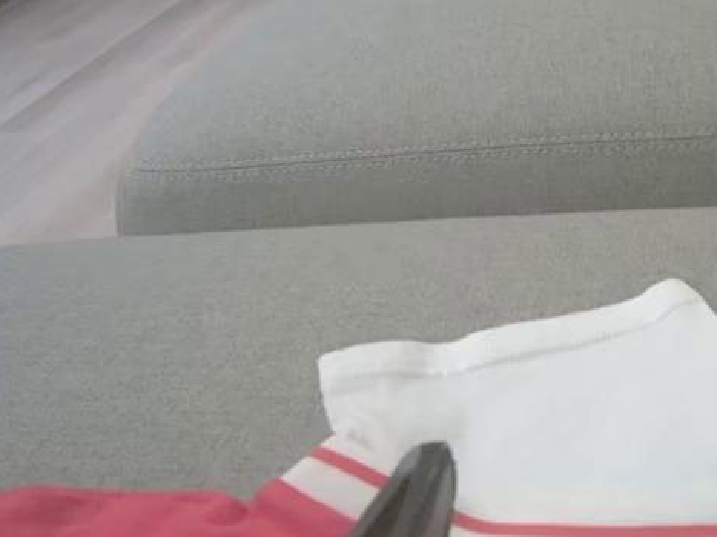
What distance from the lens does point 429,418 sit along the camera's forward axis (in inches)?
8.66

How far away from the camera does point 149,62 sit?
7.016 ft

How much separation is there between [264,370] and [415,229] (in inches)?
4.67

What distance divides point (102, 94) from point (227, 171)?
152.5 cm

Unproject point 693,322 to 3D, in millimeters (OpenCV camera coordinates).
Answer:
(105, 15, 228)

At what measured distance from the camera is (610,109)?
19.13 inches

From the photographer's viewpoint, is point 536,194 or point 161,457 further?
point 536,194

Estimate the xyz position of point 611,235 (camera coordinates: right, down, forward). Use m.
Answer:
(0.104, -0.016, 0.311)

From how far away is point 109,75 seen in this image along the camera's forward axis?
83.32 inches

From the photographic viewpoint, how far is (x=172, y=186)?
0.60 meters

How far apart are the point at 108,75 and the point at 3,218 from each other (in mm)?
687

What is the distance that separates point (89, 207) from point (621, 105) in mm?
1160

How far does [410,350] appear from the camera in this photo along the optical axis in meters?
0.24

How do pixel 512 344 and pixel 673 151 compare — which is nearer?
pixel 512 344

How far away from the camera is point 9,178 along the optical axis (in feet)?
5.57

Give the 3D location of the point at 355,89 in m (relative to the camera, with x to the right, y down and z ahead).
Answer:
(0.002, -0.122, 0.577)

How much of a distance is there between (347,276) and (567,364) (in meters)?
0.12

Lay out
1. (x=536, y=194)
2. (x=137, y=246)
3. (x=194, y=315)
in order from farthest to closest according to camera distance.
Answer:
(x=536, y=194), (x=137, y=246), (x=194, y=315)

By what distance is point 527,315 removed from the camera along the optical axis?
267 millimetres

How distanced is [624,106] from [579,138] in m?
0.04

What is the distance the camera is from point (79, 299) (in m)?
0.37

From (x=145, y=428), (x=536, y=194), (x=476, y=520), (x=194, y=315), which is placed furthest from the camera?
(x=536, y=194)

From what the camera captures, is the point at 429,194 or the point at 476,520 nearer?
the point at 476,520
